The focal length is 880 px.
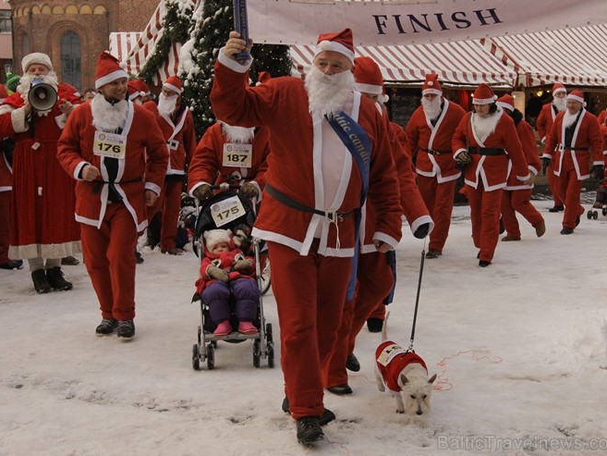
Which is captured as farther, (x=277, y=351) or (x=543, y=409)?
(x=277, y=351)

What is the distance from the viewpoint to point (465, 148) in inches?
417

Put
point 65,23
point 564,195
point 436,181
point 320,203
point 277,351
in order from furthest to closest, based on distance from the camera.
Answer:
point 65,23, point 564,195, point 436,181, point 277,351, point 320,203

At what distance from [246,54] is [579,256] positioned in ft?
24.4

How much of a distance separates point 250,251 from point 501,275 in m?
4.02

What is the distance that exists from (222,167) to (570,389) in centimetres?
331

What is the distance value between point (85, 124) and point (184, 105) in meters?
4.75

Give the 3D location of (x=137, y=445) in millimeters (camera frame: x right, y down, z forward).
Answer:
(-882, 1152, 4675)

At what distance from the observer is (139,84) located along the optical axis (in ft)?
38.2

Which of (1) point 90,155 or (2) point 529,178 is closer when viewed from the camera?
(1) point 90,155

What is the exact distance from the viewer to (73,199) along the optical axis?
29.1 ft

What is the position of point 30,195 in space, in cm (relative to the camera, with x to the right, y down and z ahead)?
(-269, -32, 869)

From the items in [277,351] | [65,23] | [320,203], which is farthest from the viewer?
[65,23]

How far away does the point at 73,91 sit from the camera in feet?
29.7

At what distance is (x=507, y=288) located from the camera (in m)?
9.02

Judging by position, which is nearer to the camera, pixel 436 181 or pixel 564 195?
pixel 436 181

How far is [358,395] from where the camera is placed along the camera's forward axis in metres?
5.51

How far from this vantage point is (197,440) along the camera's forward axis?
473cm

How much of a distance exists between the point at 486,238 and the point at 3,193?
18.7ft

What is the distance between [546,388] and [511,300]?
280 cm

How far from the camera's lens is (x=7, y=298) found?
8741 mm

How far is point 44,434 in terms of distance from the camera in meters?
4.87

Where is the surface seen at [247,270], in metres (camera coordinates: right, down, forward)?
(-0.41, 0.31, 6.45)
